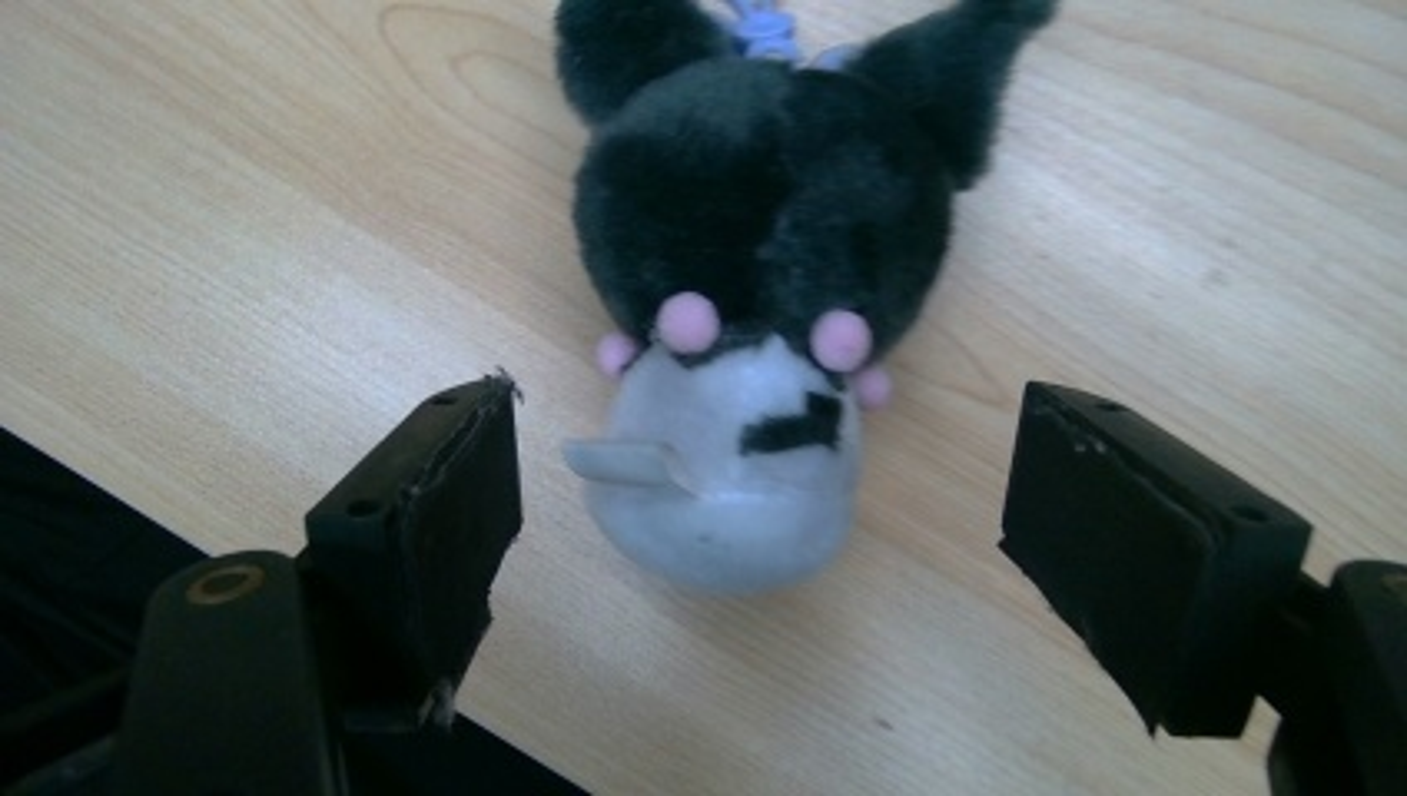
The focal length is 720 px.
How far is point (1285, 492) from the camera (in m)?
0.16
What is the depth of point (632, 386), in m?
0.13
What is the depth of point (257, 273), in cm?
17.7
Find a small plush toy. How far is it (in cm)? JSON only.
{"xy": [741, 313], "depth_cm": 12.3}
